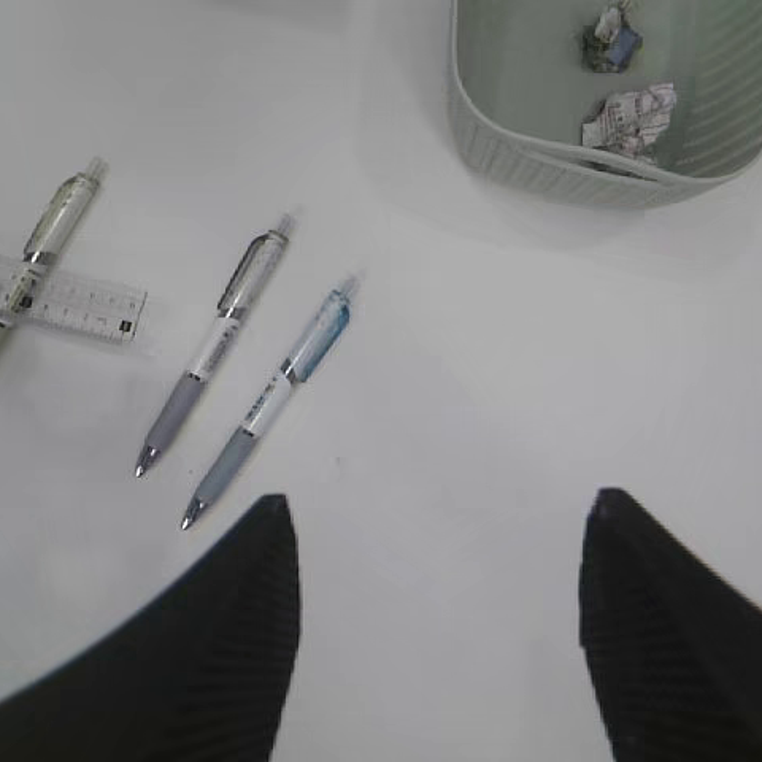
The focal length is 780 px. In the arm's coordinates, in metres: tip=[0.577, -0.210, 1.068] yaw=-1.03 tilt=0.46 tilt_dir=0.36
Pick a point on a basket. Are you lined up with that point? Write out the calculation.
Basket: at (524, 94)
Going straight down, the gripper lands at: (377, 413)
Error right in the image ≈ 0.082 m
Error up in the image ≈ 0.176 m
Image right, in the arm's axes = (cos(yaw), sin(yaw)) = (cos(-1.03), sin(-1.03)) = (0.515, -0.857)
Image up, in the arm's axes = (-sin(yaw), cos(yaw)) = (0.857, 0.515)
Move = error right · image right + error up · image up = 0.082 · (0.515, -0.857) + 0.176 · (0.857, 0.515) = (0.193, 0.020) m
Goal = tip + move = (0.577, -0.210) + (0.193, 0.020) = (0.770, -0.190) m
Distance to move = √(0.193² + 0.020²) = 0.194 m
Lined up (within 0.02 m)? 0.194 ≥ 0.02, so no
